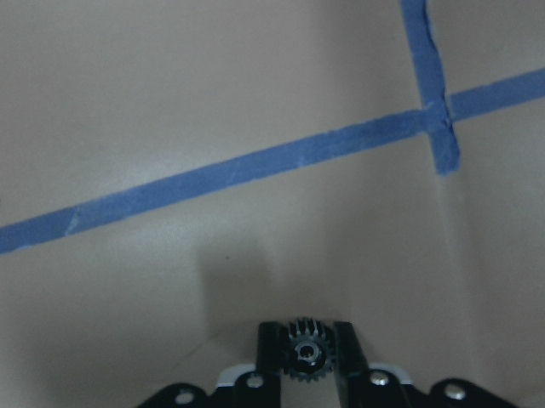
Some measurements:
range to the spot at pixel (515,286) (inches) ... 6
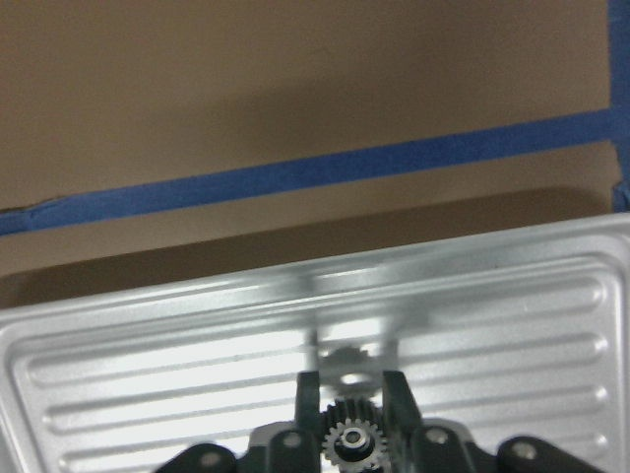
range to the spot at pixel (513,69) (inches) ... 6
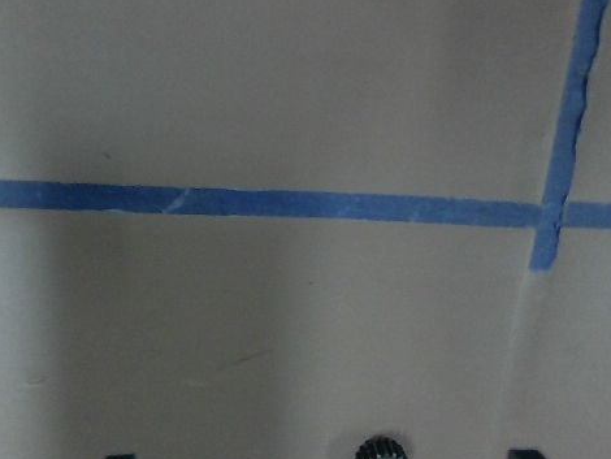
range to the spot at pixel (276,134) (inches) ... 8
